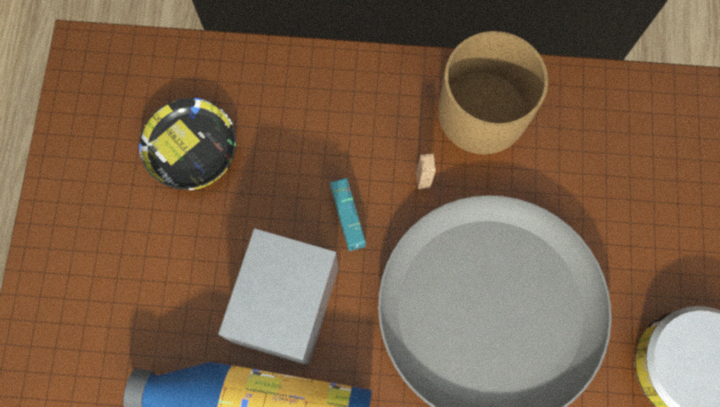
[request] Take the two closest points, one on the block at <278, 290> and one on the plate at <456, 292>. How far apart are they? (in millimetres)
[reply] 36 mm
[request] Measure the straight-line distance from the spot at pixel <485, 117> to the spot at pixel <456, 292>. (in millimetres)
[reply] 151 mm
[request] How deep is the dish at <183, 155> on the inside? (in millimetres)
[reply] 13 mm
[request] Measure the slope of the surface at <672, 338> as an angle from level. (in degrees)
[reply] 0°
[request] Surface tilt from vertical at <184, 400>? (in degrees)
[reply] 66°
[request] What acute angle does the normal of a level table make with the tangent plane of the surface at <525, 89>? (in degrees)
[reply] 2°
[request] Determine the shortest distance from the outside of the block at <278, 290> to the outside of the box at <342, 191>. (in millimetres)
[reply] 16 mm
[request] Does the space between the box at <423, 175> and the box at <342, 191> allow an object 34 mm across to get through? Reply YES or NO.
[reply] YES
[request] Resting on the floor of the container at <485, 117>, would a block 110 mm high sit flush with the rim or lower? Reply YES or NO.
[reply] NO
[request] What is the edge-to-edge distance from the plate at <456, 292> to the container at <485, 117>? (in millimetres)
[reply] 41 mm
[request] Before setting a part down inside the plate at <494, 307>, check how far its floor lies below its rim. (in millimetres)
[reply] 20 mm
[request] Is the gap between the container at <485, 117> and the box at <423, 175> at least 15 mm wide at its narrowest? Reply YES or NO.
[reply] YES
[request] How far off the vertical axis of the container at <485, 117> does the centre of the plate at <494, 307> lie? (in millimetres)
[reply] 169 mm
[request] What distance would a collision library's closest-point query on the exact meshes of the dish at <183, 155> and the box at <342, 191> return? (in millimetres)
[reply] 82 mm
